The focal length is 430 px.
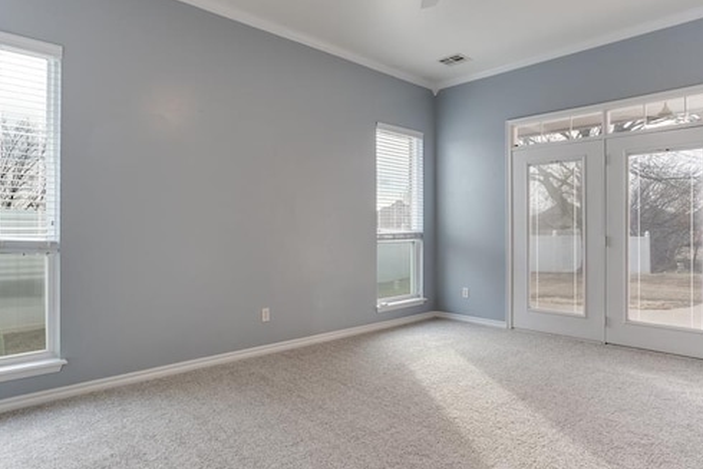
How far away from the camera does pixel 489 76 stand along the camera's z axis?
17.5 ft

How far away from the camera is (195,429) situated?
2409mm

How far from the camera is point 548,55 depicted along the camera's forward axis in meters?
4.89

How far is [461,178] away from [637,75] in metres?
1.97

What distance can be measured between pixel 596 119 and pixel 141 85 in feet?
14.2

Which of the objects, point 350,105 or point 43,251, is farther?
point 350,105

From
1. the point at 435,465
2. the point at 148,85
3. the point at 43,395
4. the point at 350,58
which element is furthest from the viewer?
the point at 350,58

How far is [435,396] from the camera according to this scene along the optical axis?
10.00ft

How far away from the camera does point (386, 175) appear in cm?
521

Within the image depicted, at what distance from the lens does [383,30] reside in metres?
4.16

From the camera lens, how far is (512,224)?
518 centimetres

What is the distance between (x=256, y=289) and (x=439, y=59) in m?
3.25

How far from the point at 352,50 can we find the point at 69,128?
293 centimetres

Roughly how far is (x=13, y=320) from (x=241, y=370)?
1.63m

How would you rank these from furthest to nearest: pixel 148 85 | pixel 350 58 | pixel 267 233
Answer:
pixel 350 58, pixel 267 233, pixel 148 85

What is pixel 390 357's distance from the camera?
12.8 ft

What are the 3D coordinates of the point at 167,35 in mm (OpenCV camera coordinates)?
(-1440, -1551, 3246)

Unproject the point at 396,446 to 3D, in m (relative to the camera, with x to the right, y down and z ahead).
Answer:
(0.23, 1.11, 2.32)

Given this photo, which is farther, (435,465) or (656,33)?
(656,33)

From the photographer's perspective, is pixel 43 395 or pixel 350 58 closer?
pixel 43 395

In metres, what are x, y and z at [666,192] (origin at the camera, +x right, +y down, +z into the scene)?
(2.84, -0.38, 4.27)

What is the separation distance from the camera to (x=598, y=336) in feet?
15.2

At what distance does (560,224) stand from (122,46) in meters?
4.48
